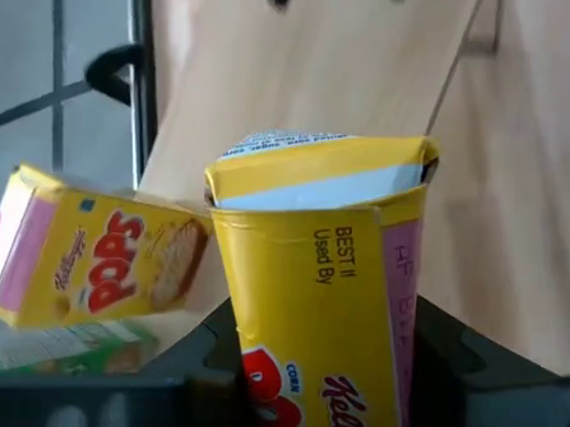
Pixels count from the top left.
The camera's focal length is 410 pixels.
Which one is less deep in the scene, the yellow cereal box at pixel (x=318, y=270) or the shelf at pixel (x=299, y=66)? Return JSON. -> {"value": "yellow cereal box"}
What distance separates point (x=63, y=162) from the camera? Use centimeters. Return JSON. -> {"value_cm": 181.5}
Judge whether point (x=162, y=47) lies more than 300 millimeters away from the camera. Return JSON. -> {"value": true}
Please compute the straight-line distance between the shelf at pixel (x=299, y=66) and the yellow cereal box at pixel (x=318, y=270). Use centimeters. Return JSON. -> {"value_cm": 24.1}
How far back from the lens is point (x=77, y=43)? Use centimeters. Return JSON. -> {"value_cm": 188.1}
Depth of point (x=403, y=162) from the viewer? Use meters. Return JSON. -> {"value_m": 0.058}
